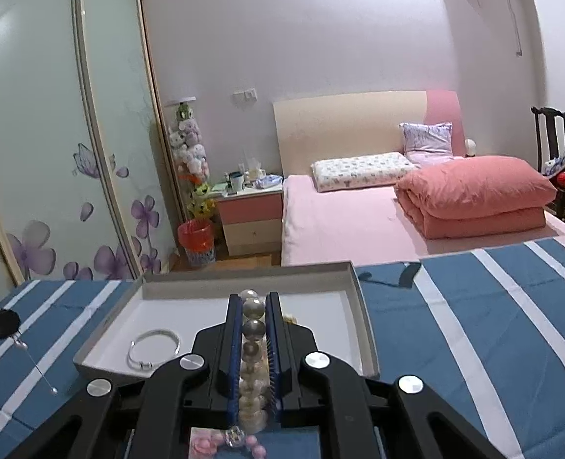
Prompt: At what distance from the camera does the point at column 398, row 255 appear?
[A] 42 in
[B] 63 in
[C] 28 in
Response: A

Prompt: At what distance from the camera does the point at column 169, row 381 appear?
[A] 3 in
[B] 1 in
Response: A

Prompt: At what distance from the camera does the point at column 102, row 51 appear?
[A] 221 in
[B] 109 in
[C] 53 in
[D] 26 in
Response: C

Prompt: At what distance from the camera does the point at column 320, row 136 appear?
[A] 83 in
[B] 48 in
[C] 28 in
[D] 144 in
Response: A

Prompt: At what distance from the camera does the point at column 194, row 312 appear?
[A] 29 in
[B] 16 in
Response: B

Prompt: At what distance from the camera does the point at column 155, row 16 appear?
[A] 113 in
[B] 72 in
Response: B

